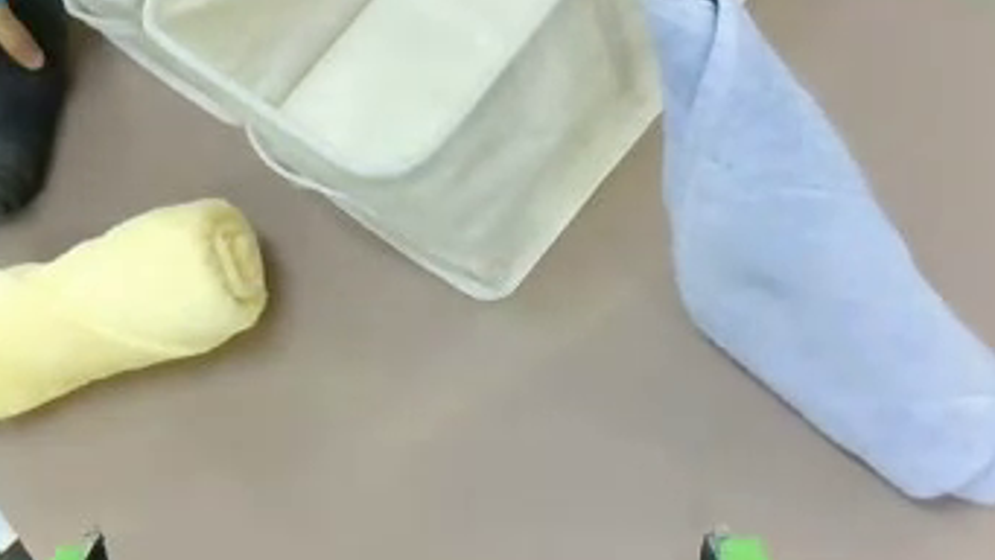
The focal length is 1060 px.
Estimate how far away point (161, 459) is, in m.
0.610
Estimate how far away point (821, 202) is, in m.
0.386
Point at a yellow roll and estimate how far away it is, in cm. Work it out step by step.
Location: (88, 307)
Endpoints: (67, 248), (109, 376)
Span in the image = √((109 − 67)² + (376 − 248)²) = 135 px
Real span ≈ 8.0 cm
Distance = focal length × real span ÷ span in the image = 1060 × 8.0 ÷ 135 = 62.8 cm
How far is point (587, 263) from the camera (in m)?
0.550
